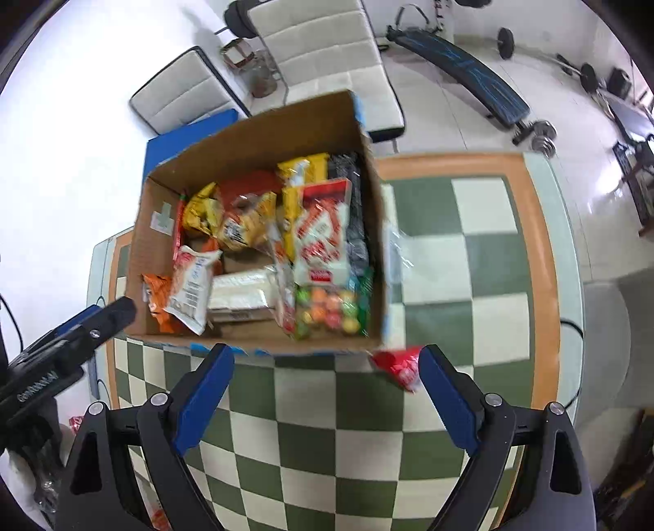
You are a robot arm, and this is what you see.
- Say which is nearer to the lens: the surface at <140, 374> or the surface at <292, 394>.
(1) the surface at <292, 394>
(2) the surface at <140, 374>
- (1) the surface at <292, 394>
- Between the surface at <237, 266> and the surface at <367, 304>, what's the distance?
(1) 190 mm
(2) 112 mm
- (1) 190 mm
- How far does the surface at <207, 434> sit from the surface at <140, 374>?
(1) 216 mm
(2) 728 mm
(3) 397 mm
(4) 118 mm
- (1) 216 mm
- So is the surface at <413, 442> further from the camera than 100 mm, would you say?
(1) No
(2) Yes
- (2) Yes
